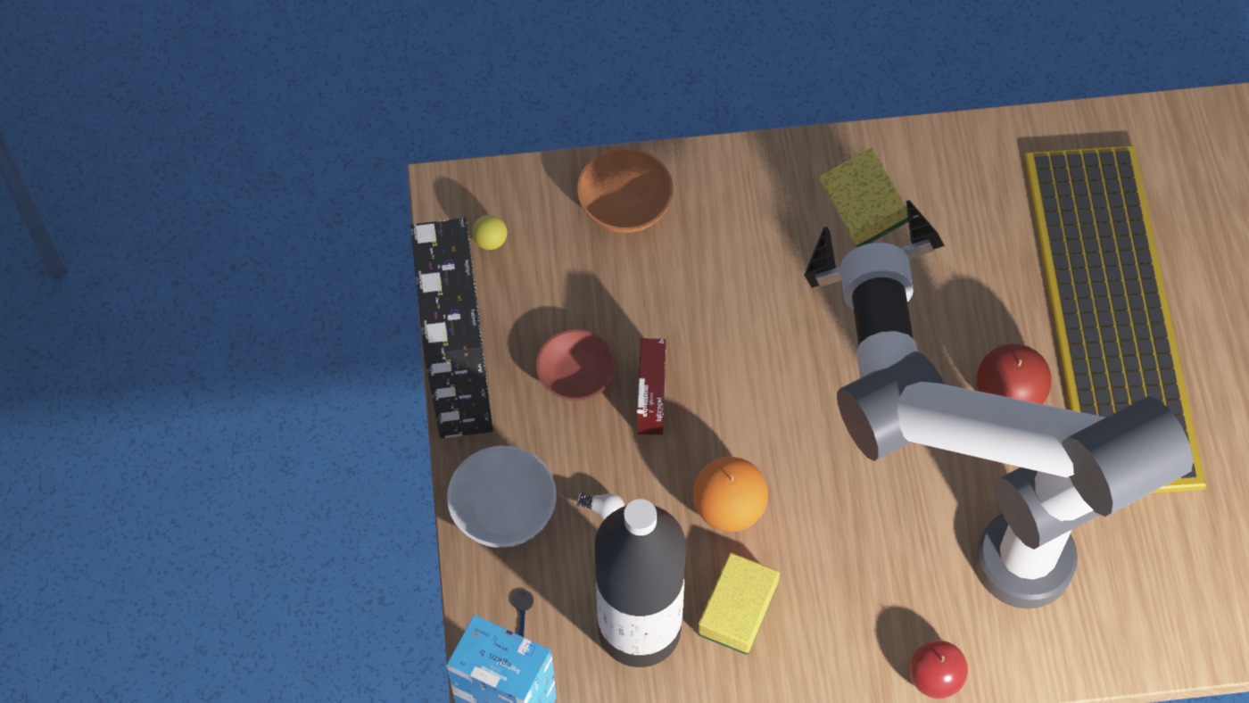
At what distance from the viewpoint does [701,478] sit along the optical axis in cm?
234.1

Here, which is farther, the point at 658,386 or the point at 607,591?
the point at 658,386

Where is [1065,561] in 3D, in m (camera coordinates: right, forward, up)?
(0.464, 2.323, -0.221)

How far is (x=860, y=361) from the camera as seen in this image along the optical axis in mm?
2196

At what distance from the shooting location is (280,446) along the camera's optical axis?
11.140 ft

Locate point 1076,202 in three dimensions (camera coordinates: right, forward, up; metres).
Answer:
(0.520, 2.543, 0.171)

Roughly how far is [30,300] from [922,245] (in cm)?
176.8

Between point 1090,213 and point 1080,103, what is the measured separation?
0.163 m

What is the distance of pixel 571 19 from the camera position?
12.313 feet

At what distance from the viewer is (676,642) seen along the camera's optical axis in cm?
231.0

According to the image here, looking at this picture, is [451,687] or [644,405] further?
[644,405]

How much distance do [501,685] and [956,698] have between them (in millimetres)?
491

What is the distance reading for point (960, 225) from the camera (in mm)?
2548

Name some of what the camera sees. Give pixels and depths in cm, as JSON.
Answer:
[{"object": "bottle", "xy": [640, 583], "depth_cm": 209.9}, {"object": "box", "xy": [651, 386], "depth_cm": 238.5}]

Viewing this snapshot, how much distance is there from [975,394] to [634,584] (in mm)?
370

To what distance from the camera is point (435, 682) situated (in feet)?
10.576

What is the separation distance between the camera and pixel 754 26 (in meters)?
3.745

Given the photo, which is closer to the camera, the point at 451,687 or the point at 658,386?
the point at 451,687
